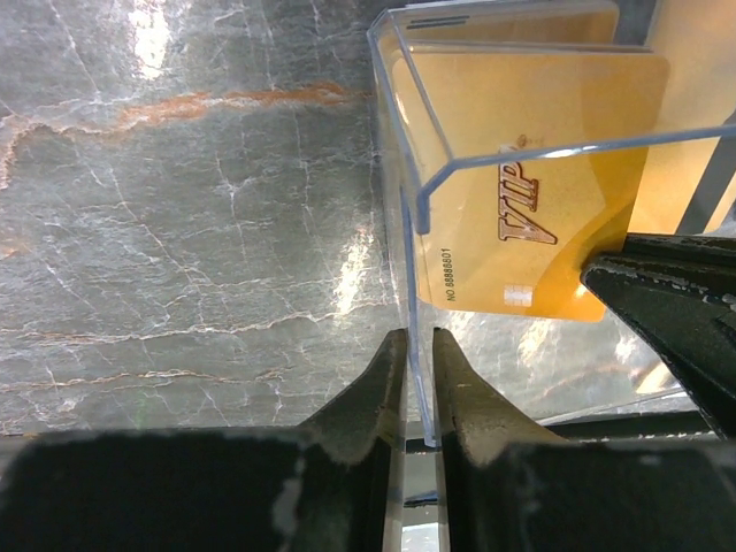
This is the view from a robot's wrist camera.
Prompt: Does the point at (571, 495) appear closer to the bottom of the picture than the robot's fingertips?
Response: yes

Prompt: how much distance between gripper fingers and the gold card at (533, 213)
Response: 5.1 centimeters

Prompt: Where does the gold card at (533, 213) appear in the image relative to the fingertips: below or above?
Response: above

